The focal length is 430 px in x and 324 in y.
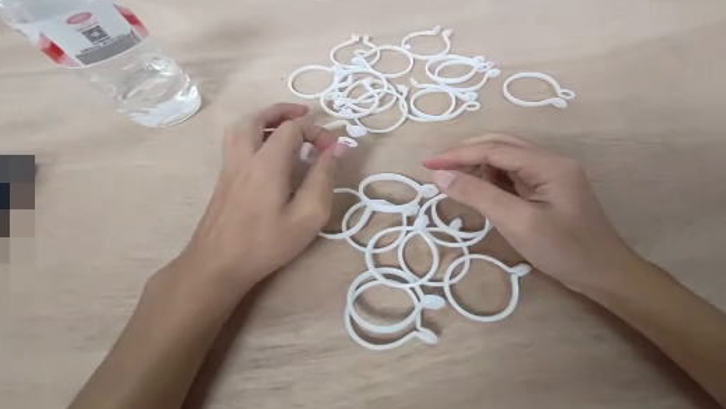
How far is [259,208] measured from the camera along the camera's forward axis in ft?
0.823

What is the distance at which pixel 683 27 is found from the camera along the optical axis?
1.139 feet

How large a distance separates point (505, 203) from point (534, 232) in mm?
22

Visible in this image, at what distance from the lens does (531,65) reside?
34.3 cm

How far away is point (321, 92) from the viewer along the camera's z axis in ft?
1.156

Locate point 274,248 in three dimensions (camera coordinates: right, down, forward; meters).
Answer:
(-0.046, 0.027, 0.255)

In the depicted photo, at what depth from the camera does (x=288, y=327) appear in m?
0.297

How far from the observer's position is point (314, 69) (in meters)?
0.368

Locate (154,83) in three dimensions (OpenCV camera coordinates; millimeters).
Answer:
(-171, -126, 337)

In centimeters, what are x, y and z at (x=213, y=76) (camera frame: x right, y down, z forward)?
(-14.3, -15.5, 38.6)

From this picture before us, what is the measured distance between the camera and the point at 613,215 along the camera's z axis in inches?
11.91

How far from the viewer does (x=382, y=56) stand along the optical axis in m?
0.366

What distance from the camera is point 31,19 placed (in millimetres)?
219
